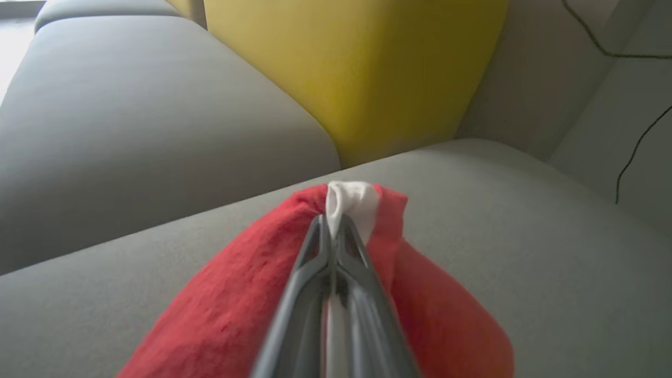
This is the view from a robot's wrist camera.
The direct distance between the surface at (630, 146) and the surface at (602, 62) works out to 0.240 m.
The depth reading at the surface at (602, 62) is 0.525 m.
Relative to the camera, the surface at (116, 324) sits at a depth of 0.186 m.
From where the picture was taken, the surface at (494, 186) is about 0.401 m away.
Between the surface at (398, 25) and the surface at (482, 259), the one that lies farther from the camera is the surface at (398, 25).
